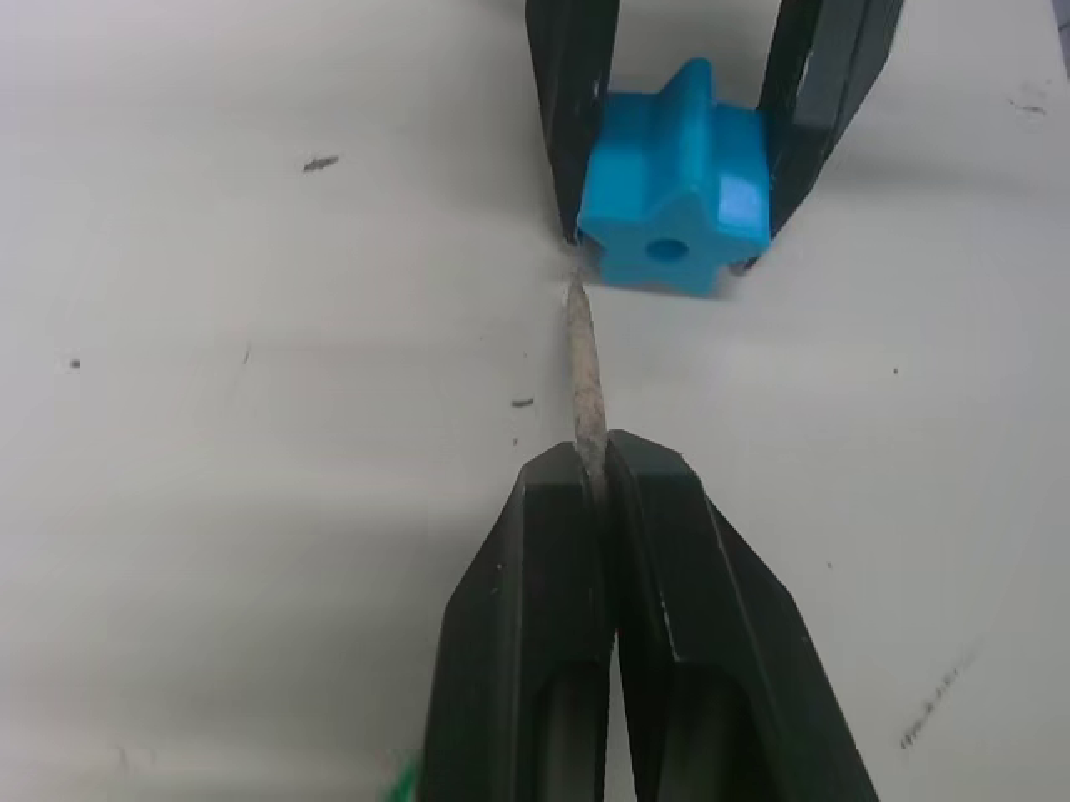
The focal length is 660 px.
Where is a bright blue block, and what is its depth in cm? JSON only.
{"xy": [674, 209], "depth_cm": 10.8}
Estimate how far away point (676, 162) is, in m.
0.106
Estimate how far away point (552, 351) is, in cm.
12.6
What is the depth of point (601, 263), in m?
0.128
